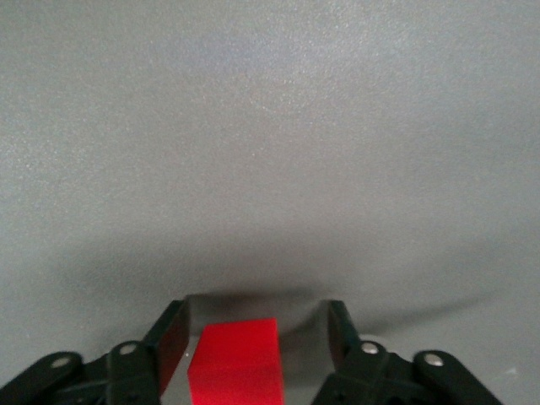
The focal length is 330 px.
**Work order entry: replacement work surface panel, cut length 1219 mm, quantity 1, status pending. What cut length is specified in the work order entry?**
1219 mm.

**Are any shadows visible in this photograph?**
Yes, there are shadows visible on the surface.

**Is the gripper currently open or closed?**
Open.

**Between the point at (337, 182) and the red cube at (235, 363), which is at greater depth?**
Of the point at (337, 182) and the red cube at (235, 363), the one farther from the camera is the point at (337, 182).

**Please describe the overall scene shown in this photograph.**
A plain gray surface fills most of the view. At the bottom edge, two black gripper fingers with metallic fasteners stand apart, with a bright red block between them. Soft shadows fall on the surface around the fingers.

